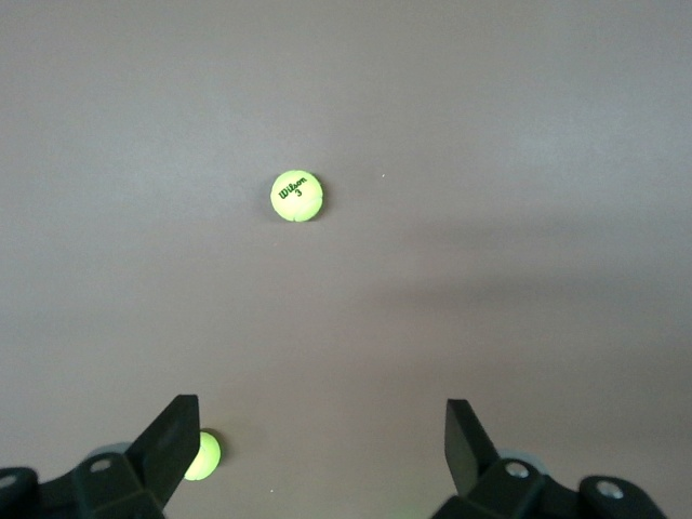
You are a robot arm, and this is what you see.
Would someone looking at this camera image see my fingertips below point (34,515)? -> No.
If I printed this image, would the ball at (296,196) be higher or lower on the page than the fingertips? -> The ball at (296,196) is higher in the image.
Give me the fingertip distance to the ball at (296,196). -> It measures 410mm.
